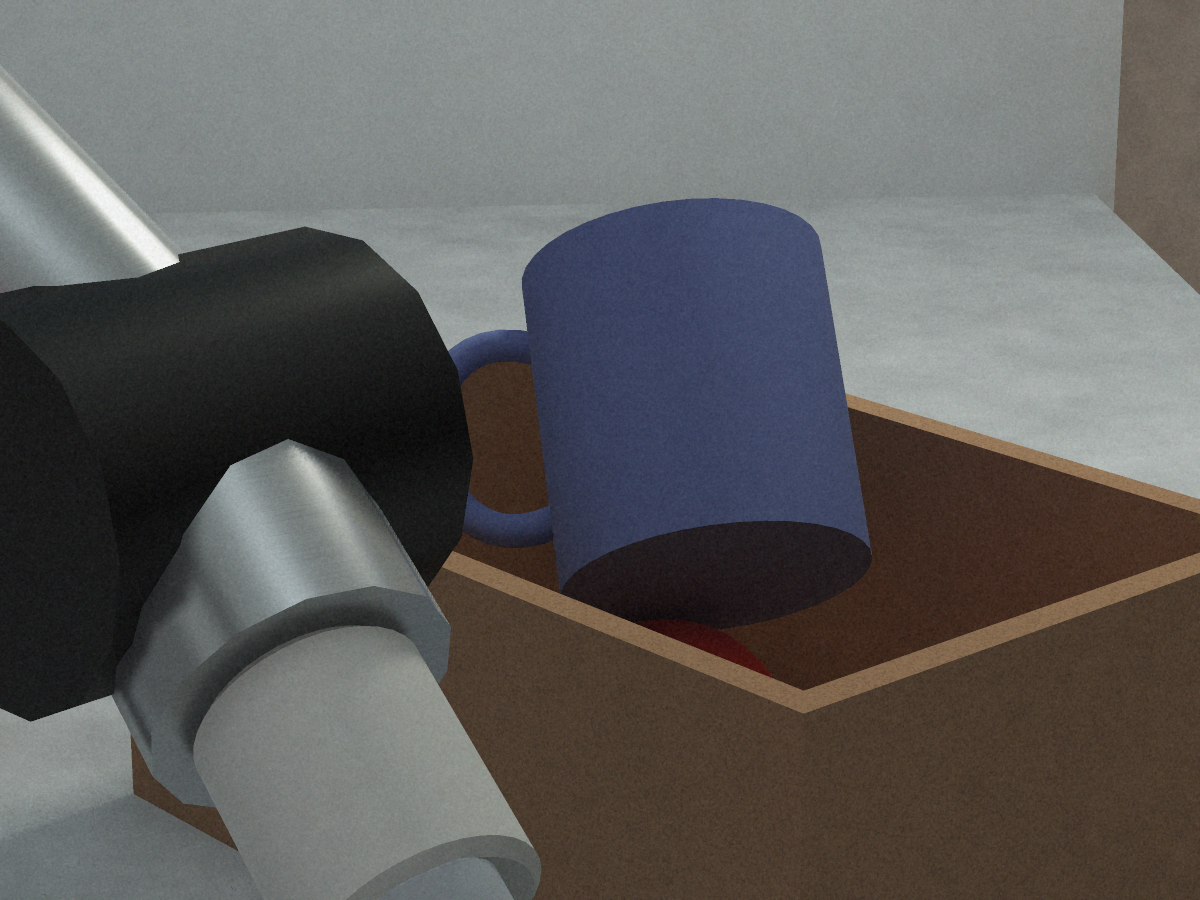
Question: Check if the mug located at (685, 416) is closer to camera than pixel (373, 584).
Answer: no

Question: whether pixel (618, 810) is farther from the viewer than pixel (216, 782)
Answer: yes

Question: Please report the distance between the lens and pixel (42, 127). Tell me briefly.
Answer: About 27.6 inches from the camera.

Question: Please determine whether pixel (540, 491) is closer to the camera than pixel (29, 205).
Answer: no

